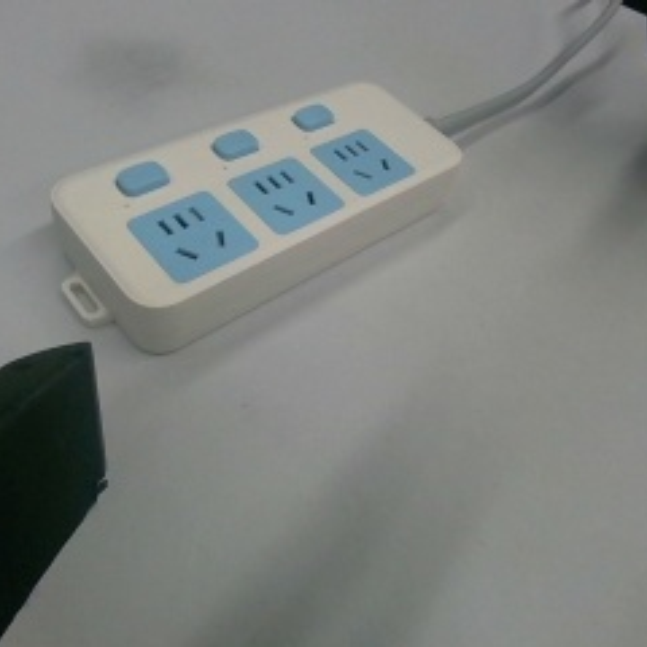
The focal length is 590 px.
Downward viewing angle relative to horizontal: 52°
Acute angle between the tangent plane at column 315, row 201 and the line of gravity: 88°
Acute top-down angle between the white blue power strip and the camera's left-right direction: 41°
